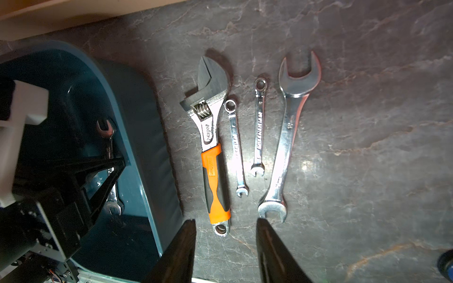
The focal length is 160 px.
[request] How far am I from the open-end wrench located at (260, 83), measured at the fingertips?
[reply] 122 mm
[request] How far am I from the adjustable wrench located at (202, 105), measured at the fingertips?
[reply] 110 mm
